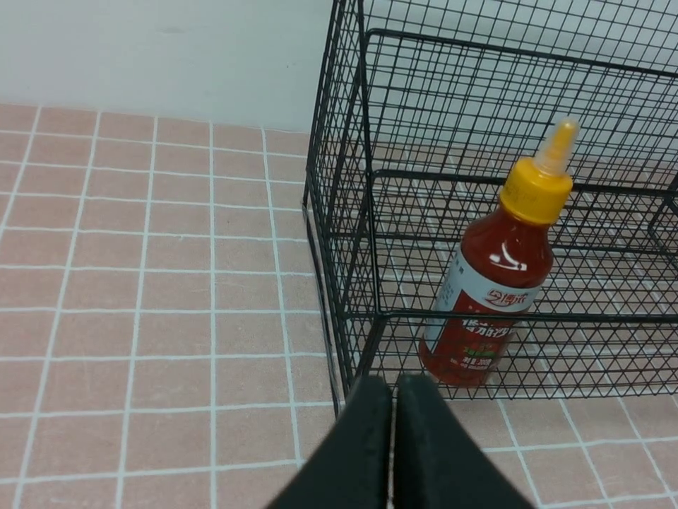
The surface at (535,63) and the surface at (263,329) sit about 38cm from each other.
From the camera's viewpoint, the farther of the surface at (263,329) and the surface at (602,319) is the surface at (263,329).
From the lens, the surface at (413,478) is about 9cm away.
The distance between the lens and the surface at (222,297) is 46cm.
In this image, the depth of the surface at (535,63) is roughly 62cm.
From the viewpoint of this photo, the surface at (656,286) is 56cm away.
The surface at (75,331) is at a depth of 42cm.
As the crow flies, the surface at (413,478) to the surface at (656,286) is 55cm.
